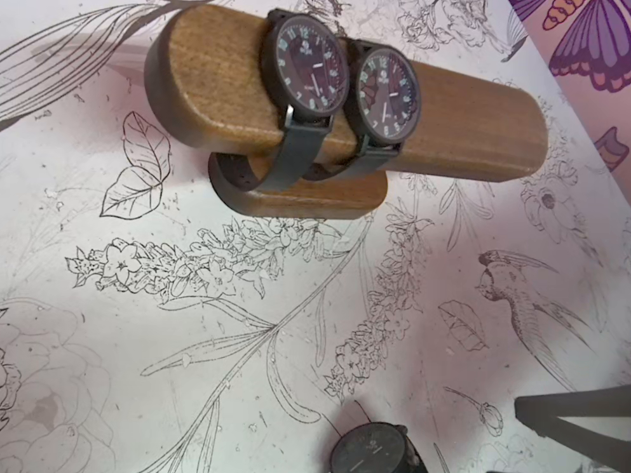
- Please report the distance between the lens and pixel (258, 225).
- 0.259 m
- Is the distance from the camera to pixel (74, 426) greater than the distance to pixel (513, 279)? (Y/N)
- N
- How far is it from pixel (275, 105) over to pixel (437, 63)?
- 0.336 m
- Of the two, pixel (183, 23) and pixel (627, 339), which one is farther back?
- pixel (627, 339)
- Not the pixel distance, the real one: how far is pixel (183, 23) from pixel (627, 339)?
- 0.494 m
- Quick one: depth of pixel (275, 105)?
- 0.178 m
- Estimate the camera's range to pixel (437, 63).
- 0.473 m
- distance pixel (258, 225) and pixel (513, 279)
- 0.246 m
